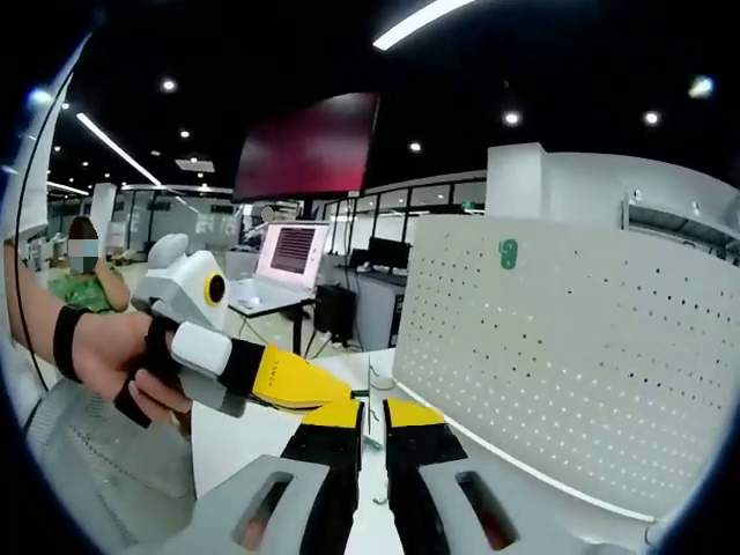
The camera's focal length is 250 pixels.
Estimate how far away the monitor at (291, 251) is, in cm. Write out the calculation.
True size ≈ 22.4 cm
Opposite edges: (283, 284), (299, 222)
Size in pixels = √((299 − 283)² + (284 − 222)²) = 64 px
Distance = focal length × true size ÷ size in pixels = 250 × 22.4 ÷ 64 = 87.5 cm
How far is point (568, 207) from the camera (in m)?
1.904
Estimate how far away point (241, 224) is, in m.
4.946
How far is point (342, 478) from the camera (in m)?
0.051
